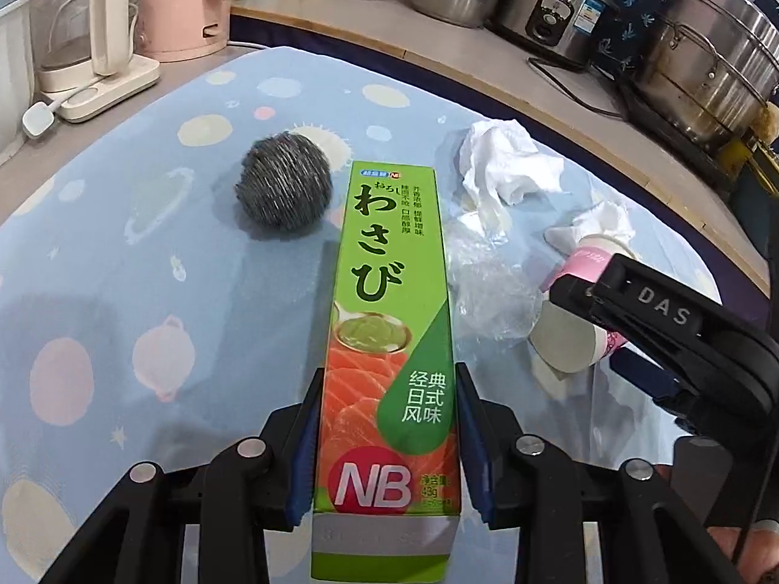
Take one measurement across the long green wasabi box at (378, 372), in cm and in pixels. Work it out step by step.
Actual span ≈ 3.7 cm
Edge pixels: (325, 369), (453, 378)
Span in the image = √((453 − 325)² + (378 − 369)²) = 128 px
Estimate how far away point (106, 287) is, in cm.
16.7
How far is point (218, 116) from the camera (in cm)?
28.0
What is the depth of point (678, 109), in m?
0.477
